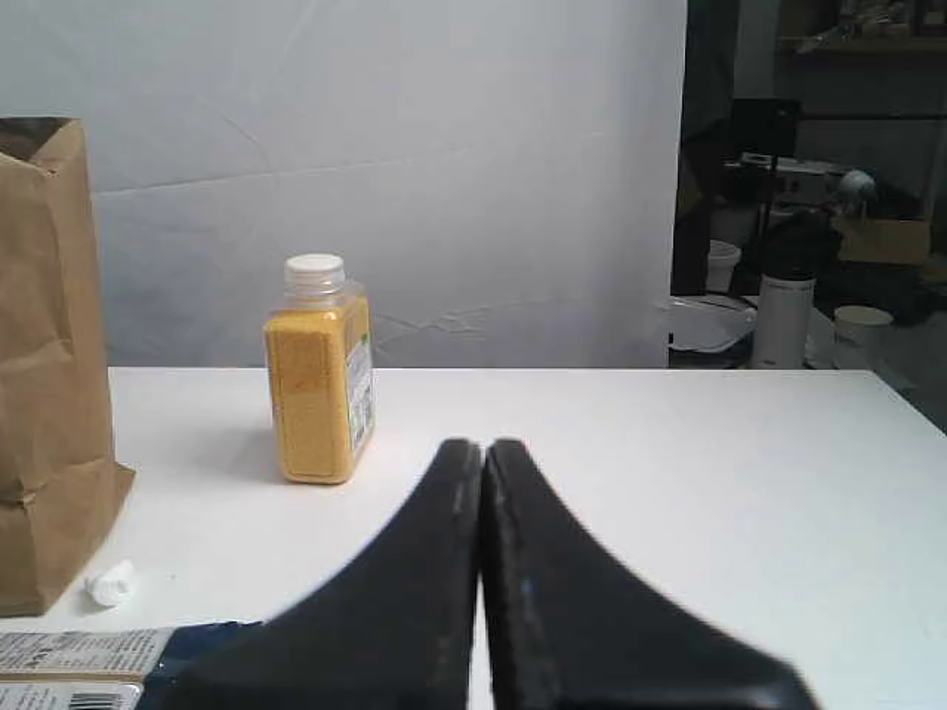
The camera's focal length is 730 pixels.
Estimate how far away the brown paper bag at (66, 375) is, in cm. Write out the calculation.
Physical size ≈ 28.3 cm
Opposite edges: (66, 120), (66, 586)
Size in pixels = 586 − 120 = 466 px
Distance = focal length × physical size ÷ size in pixels = 730 × 28.3 ÷ 466 = 44.3 cm
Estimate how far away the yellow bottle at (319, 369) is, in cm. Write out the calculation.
Physical size ≈ 16.5 cm
Opposite edges: (314, 254), (324, 483)
Size in pixels = √((324 − 314)² + (483 − 254)²) = 229 px
Distance = focal length × physical size ÷ size in pixels = 730 × 16.5 ÷ 229 = 52.6 cm
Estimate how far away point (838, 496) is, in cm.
51.9
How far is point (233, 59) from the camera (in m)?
0.849
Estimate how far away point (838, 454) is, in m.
0.570
